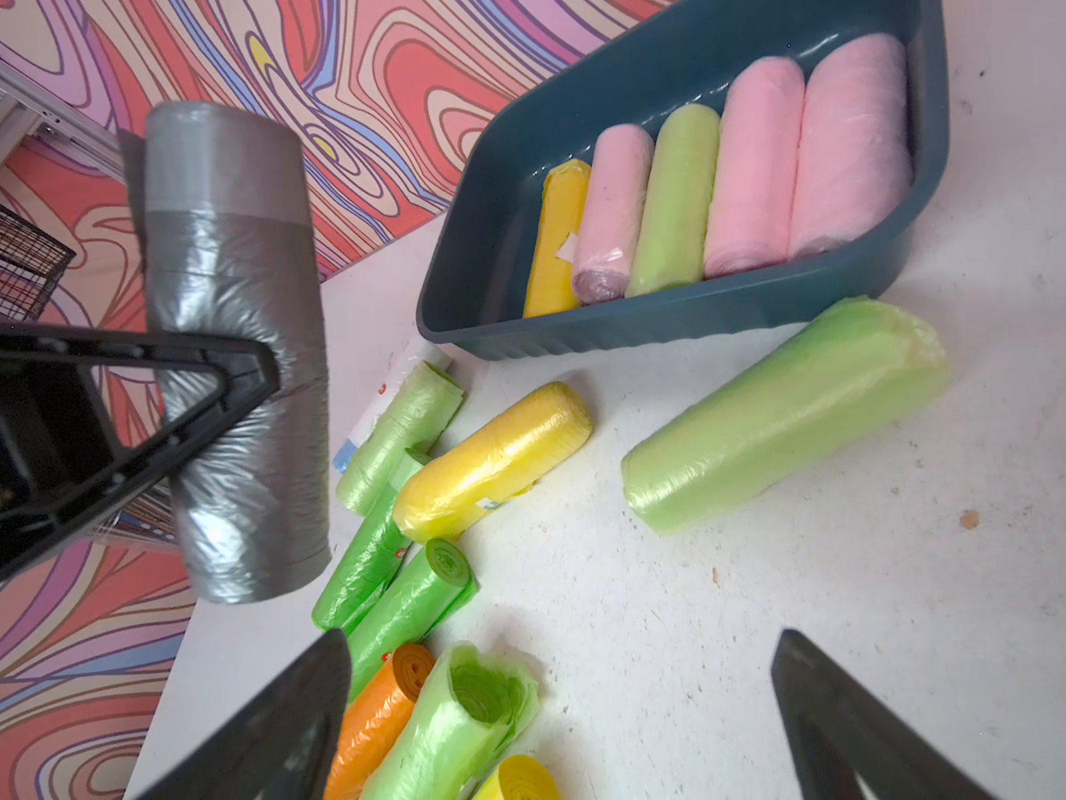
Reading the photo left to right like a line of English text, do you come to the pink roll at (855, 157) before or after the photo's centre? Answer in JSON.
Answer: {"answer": "after"}
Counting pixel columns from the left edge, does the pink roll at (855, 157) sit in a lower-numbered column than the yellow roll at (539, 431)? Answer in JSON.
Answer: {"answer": "no"}
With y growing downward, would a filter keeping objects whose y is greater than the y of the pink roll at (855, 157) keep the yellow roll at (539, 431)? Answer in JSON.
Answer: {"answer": "yes"}
